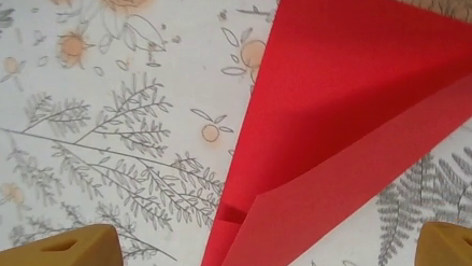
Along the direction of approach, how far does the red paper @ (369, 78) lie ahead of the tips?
76 millimeters along the approach axis.
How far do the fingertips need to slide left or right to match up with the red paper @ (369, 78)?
Looks like 38 millimeters right.
